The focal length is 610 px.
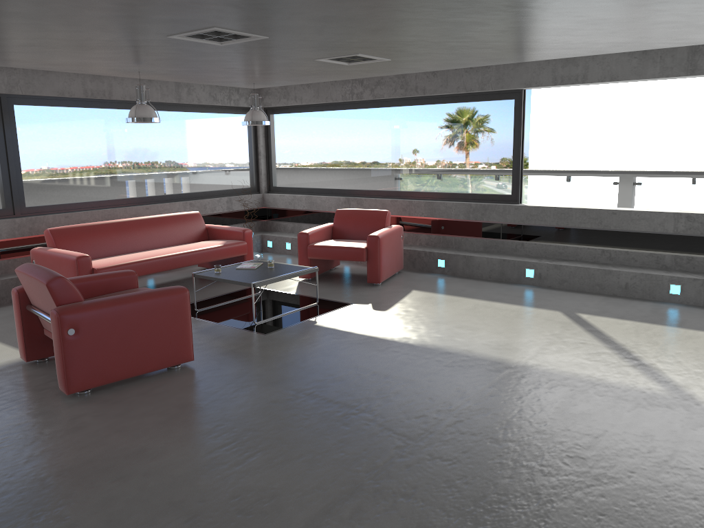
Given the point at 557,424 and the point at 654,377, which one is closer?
the point at 557,424

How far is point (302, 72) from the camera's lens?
7.25 m

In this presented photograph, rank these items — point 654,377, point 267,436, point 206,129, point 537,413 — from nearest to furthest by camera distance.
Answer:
point 267,436, point 537,413, point 654,377, point 206,129

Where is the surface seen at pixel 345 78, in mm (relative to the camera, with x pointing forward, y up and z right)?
(7991, 2428, -86)

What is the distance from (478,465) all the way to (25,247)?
21.5 feet

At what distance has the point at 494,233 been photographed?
27.4ft

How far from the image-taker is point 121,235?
776 cm

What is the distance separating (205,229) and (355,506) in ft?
20.9

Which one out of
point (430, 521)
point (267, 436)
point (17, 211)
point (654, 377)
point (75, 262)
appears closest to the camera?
point (430, 521)

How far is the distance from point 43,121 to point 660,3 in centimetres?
710

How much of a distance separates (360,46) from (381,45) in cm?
19

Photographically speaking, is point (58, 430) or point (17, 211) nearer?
point (58, 430)

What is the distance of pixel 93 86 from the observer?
8.16 meters

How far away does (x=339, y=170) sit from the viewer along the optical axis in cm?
1000

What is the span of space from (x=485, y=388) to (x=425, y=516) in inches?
66.2

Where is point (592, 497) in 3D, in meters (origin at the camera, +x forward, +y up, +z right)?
(3.09, -1.18, 1.22)

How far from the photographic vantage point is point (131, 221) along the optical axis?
26.1 ft

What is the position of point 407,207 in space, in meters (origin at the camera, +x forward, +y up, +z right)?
(9.11, 0.85, 0.83)

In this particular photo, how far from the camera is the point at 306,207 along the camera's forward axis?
10.3 metres

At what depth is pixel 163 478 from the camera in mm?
3343

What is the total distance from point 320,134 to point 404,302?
4196mm

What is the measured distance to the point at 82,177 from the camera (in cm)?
832

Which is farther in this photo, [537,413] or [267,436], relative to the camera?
[537,413]
